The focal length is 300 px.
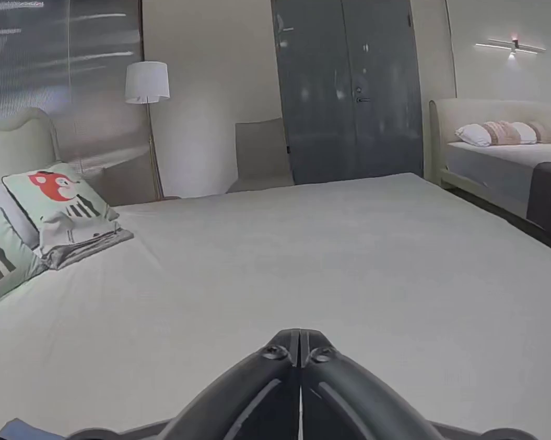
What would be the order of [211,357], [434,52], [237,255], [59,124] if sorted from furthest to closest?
[434,52], [59,124], [237,255], [211,357]

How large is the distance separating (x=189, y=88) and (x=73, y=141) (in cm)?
138.2

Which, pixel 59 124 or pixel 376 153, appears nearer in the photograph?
pixel 59 124

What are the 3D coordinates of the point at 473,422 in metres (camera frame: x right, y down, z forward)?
(0.207, 0.228, 0.226)

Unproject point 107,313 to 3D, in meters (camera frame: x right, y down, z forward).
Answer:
(-0.351, 0.194, 0.541)

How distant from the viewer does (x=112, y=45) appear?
6.762 feet

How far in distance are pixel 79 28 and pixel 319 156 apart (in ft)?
8.006

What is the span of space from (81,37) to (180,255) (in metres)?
2.058

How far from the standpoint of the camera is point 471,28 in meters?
2.287

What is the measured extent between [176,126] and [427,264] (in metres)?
2.810

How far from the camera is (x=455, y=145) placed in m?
2.374

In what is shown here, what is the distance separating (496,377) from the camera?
269 mm

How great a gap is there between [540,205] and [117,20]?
11.824 ft

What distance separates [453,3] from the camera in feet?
7.271

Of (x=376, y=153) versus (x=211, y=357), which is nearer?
(x=211, y=357)

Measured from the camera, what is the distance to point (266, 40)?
2.534 m

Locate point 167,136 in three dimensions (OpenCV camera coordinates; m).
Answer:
(-1.113, -0.838, 2.847)

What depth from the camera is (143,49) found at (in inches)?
102.31

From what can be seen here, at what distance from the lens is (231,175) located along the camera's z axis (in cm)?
296.0

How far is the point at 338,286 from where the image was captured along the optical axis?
54.8 centimetres

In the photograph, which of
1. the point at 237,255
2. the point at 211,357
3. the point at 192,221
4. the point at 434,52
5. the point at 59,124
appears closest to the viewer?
the point at 211,357

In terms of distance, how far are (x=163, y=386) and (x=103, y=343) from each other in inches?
6.89

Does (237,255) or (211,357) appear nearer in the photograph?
(211,357)
